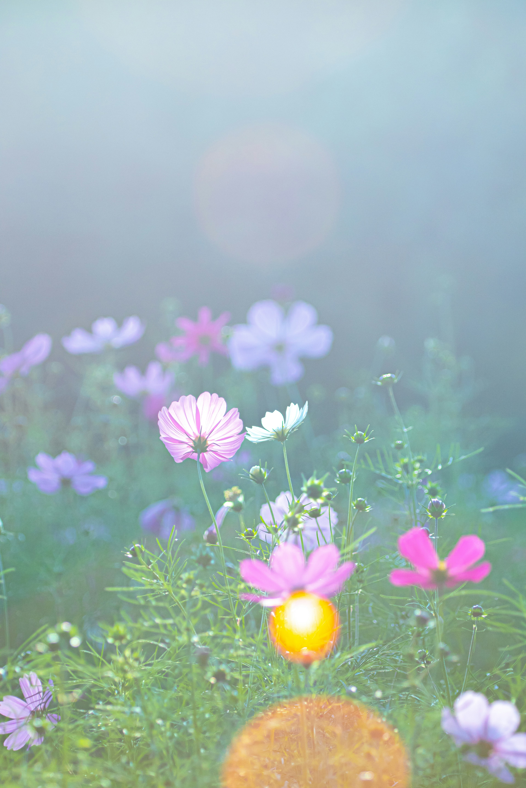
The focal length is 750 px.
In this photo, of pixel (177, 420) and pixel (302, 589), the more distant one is pixel (177, 420).
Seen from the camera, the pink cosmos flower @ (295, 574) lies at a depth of 494 mm.
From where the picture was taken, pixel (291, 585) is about 494 mm away.
